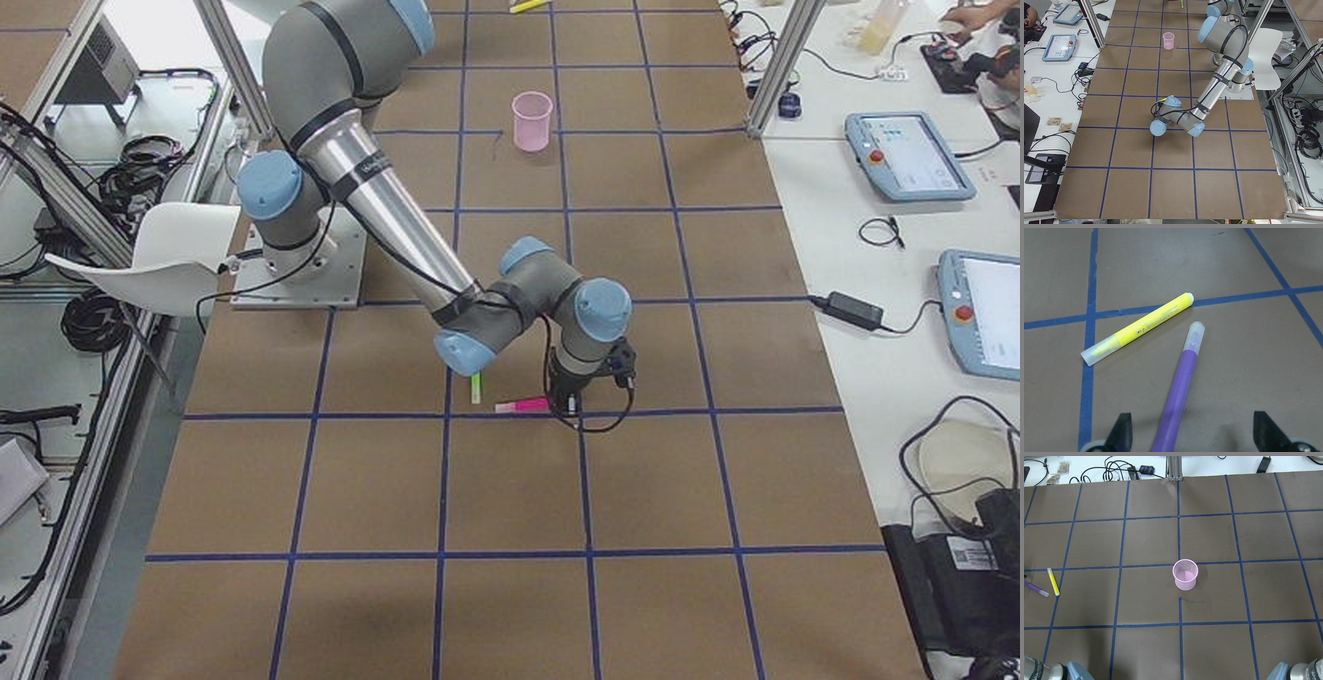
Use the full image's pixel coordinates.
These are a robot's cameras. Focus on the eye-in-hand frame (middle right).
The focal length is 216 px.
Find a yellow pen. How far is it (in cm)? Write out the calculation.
Pixel: (1139, 328)
Opposite edges: (1084, 360), (1193, 297)
Apparent size = sqrt((1193 - 1084)**2 + (360 - 297)**2) = 126 px
Actual size ~ 12.9 cm
Depth = focal length * actual size / apparent size = 216 * 12.9 / 126 = 22.1 cm
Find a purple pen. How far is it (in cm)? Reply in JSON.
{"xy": [1178, 400], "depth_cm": 17.9}
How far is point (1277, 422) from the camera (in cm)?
17.7
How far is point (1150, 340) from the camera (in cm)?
22.0
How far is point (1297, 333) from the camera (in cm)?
22.8
